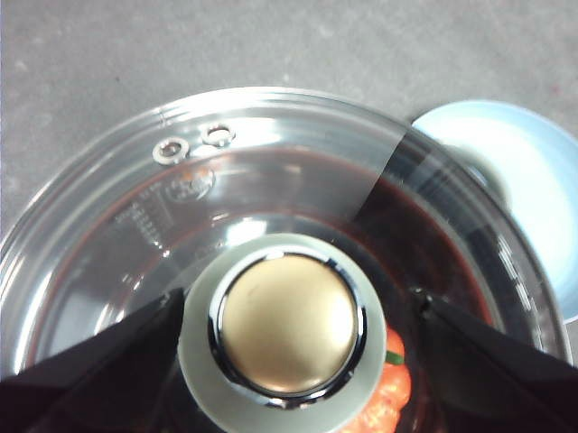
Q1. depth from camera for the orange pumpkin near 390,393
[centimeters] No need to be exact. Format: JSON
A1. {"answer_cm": 20}

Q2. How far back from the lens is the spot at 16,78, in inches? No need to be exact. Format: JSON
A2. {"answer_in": 15}

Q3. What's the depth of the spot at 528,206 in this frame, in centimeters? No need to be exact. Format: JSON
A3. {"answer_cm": 38}

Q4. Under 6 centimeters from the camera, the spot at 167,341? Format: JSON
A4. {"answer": false}

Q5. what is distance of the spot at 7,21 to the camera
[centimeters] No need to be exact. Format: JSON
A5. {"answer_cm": 41}

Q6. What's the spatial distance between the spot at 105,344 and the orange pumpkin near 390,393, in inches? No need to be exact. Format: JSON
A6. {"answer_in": 6}

